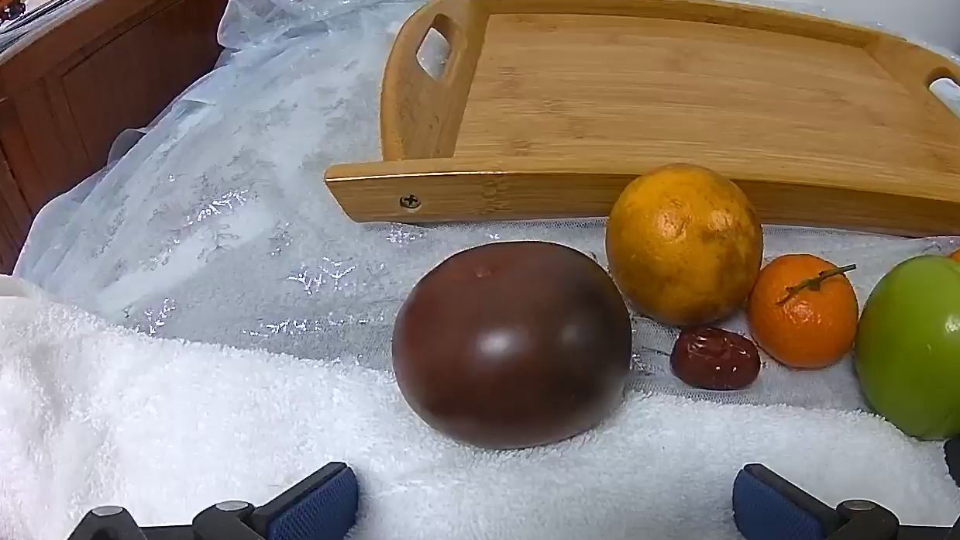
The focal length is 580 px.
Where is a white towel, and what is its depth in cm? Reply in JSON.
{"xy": [58, 411], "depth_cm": 14.6}
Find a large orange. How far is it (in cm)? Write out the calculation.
Location: (683, 229)
Edges: (684, 164), (684, 325)
Span in pixels = 325 - 164 = 161 px
Physical span: about 5.2 cm
Distance = focal length * physical span / span in pixels = 580 * 5.2 / 161 = 18.7 cm
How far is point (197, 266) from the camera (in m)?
0.216
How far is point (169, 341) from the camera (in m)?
0.177
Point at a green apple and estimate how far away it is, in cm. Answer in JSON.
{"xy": [937, 331], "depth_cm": 14.4}
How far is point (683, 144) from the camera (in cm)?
25.4
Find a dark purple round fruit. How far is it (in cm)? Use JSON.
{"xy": [510, 342], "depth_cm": 13.8}
